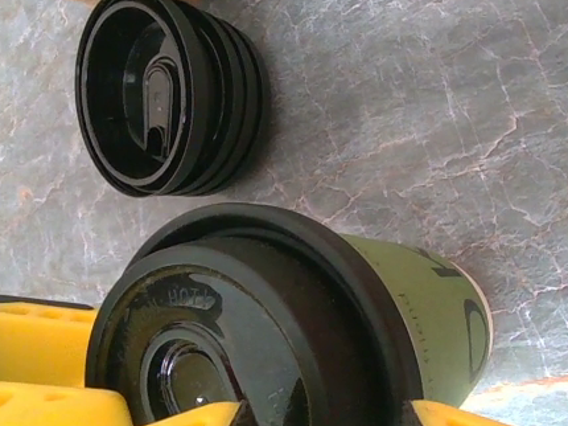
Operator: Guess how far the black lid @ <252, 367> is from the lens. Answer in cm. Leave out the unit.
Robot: 10.8
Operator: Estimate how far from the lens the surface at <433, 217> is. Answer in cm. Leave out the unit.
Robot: 20.7
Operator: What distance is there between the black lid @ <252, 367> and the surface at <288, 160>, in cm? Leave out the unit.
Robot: 15.8
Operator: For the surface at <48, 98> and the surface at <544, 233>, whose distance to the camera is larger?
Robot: surface at <48, 98>
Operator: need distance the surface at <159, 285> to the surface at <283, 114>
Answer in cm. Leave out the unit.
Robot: 15.3
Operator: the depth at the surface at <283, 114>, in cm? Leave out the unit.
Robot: 25.8
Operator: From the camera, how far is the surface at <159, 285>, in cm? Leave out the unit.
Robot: 12.4
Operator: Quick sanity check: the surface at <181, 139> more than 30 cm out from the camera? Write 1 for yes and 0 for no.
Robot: 0
